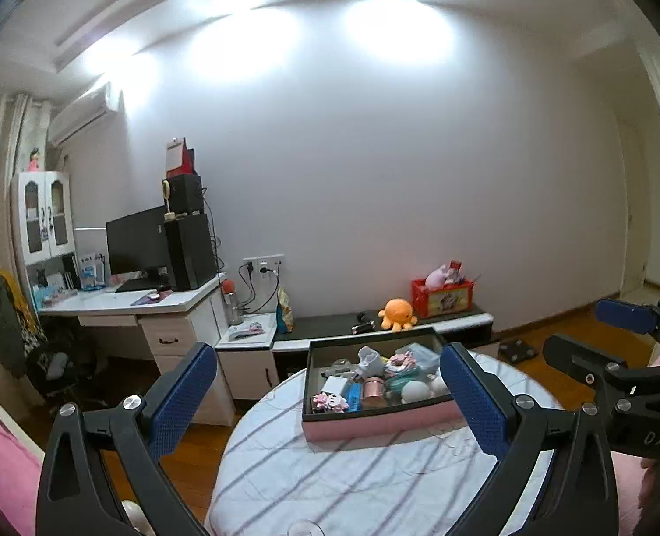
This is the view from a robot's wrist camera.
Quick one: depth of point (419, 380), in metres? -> 0.41 m
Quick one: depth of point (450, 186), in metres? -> 1.46 m
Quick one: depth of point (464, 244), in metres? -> 1.54 m
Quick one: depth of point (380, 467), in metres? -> 0.29 m
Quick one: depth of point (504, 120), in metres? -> 1.36 m
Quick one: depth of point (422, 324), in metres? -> 1.33 m
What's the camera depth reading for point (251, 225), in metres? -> 1.49 m
